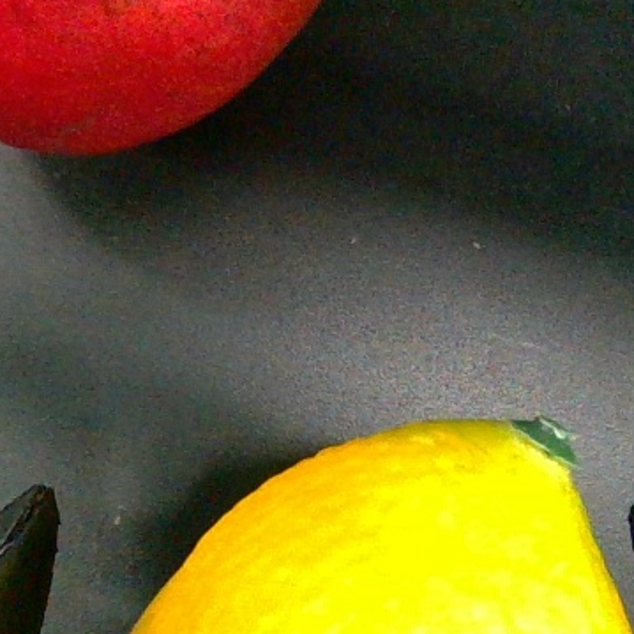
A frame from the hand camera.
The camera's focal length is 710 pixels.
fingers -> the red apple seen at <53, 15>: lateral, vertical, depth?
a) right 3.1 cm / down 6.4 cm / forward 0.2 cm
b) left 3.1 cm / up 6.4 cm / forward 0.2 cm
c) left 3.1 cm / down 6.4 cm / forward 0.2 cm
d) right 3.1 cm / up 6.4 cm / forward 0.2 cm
b
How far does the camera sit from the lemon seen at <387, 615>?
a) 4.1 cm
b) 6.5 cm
b
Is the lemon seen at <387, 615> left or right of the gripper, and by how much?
Right 0.2 cm.
